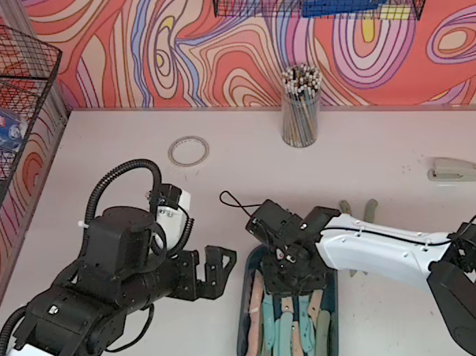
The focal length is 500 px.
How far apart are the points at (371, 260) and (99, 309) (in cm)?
31.4
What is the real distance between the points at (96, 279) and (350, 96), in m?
0.854
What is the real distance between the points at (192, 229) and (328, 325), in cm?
38.7
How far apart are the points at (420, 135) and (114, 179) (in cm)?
83.5
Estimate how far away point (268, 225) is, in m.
0.752
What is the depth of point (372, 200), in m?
1.054
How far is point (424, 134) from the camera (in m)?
1.188
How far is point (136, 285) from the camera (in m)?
0.575
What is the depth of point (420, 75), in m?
1.205
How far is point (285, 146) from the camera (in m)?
1.157
